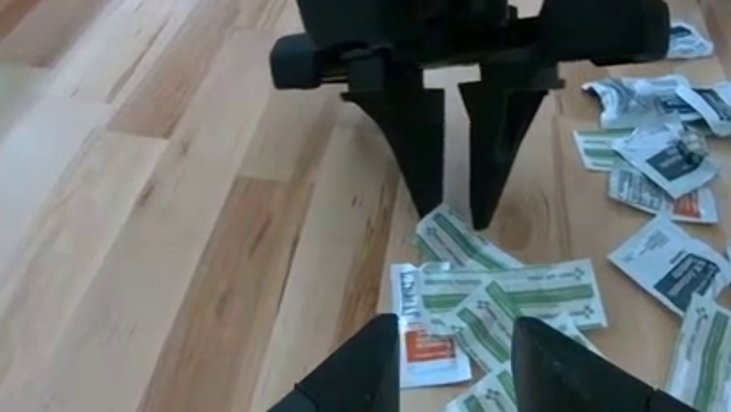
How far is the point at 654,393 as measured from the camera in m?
0.069

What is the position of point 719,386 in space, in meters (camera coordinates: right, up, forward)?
(0.158, -0.080, 0.237)

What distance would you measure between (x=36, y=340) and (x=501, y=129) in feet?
0.725

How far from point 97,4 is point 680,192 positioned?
0.401m

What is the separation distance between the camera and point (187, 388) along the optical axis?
23.6 cm

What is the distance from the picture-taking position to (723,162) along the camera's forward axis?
335 millimetres

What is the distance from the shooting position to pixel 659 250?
0.287 meters

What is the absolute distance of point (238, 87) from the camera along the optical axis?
36.6 cm

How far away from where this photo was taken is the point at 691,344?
0.251 metres

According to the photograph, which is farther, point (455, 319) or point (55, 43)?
point (55, 43)

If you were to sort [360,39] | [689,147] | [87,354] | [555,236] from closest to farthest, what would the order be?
[360,39]
[87,354]
[555,236]
[689,147]

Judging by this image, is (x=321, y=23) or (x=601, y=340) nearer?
(x=321, y=23)

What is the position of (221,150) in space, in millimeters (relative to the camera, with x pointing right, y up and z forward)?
(-80, 30, 328)

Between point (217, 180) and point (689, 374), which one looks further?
point (217, 180)

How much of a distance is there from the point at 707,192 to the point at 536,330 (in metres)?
0.282

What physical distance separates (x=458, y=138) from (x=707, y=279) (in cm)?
15.7

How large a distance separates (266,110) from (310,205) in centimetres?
8.1

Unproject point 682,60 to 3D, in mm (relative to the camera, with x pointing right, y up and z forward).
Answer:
(233, 107, 408)

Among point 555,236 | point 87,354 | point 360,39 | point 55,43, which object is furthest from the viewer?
point 55,43

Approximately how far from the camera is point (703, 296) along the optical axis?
10.55 inches

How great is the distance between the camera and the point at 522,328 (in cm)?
9.6

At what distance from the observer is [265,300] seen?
0.265m

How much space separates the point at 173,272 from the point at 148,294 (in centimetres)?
1.5
